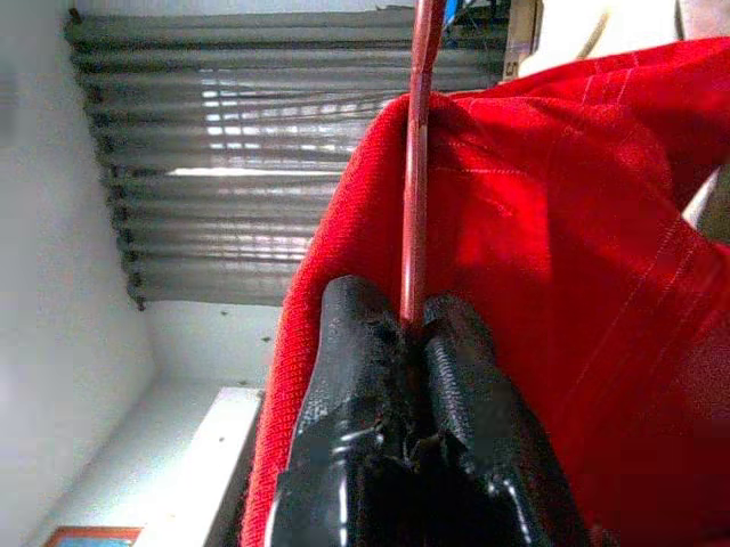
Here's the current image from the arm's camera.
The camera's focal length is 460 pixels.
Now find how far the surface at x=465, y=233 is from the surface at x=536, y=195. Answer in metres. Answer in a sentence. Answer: The distance separating the surface at x=536, y=195 and the surface at x=465, y=233 is roughly 0.024 m.
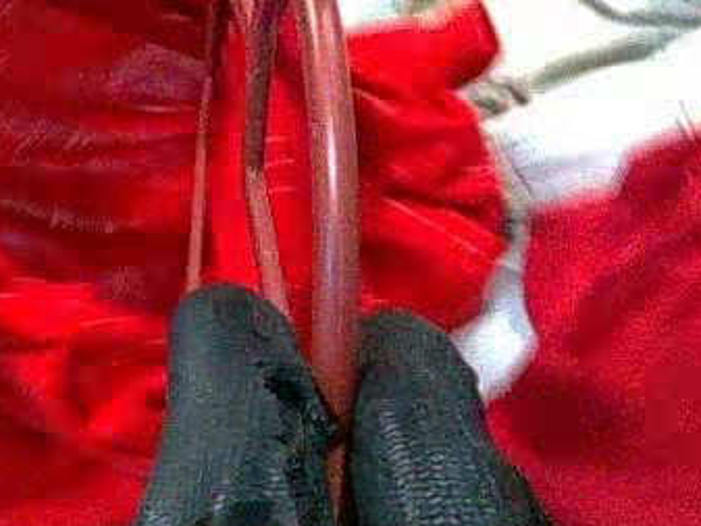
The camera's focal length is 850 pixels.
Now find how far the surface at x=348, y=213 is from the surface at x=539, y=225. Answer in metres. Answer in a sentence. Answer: The distance separating the surface at x=539, y=225 and the surface at x=348, y=213 is roughly 0.215 m.
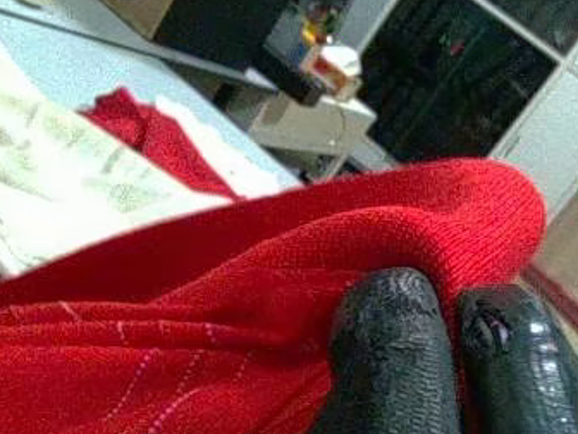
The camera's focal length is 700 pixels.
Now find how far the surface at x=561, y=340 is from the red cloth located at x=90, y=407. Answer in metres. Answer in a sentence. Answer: The distance separating the red cloth located at x=90, y=407 and the surface at x=561, y=340 is roughly 0.070 m.
